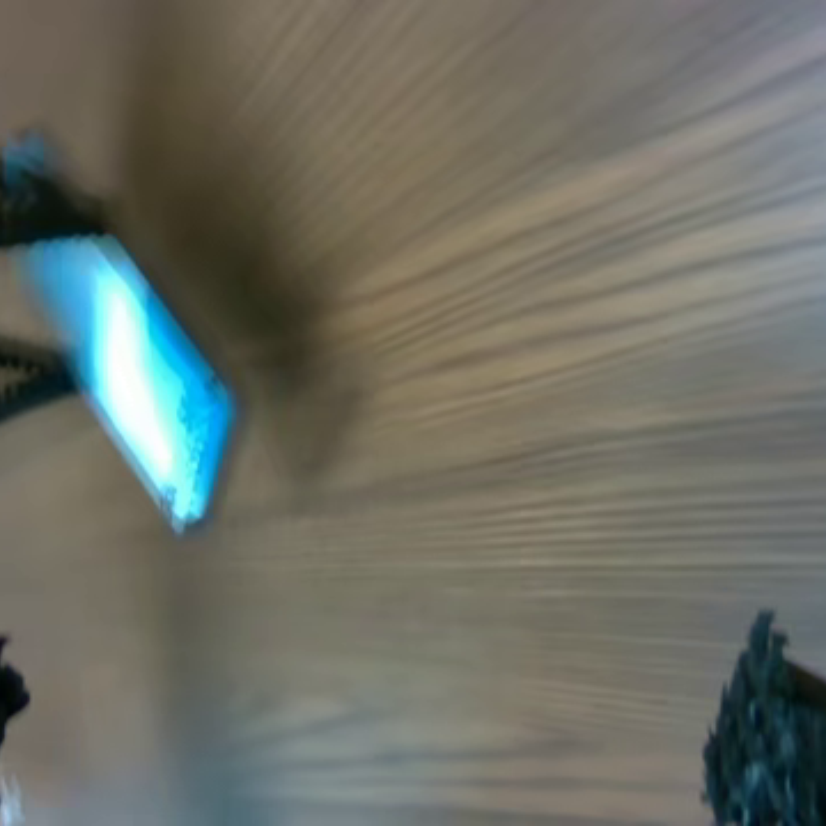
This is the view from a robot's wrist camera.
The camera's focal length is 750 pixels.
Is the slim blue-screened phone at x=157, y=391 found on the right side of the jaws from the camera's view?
No.
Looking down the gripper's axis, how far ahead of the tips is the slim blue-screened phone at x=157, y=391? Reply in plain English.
The forward distance from the fingertips along the gripper's pointing direction to the slim blue-screened phone at x=157, y=391 is 0.161 meters.
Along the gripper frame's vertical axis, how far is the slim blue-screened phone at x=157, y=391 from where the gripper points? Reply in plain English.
The up/down move of the end effector in its own frame that lines it up with the slim blue-screened phone at x=157, y=391 is 0.028 meters down.
